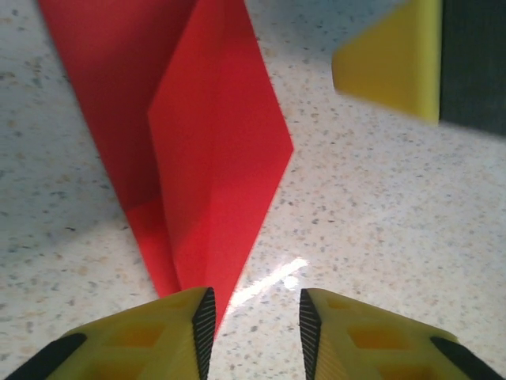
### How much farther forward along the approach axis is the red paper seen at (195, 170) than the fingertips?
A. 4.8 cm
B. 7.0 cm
B. 7.0 cm

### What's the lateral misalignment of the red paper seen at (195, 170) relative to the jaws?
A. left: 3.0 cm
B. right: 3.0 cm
A. left: 3.0 cm

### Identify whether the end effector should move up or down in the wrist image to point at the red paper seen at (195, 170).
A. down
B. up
B. up

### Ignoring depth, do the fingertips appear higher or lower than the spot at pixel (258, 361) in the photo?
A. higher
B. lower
A. higher

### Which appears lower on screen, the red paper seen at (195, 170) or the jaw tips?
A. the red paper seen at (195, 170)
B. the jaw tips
B. the jaw tips

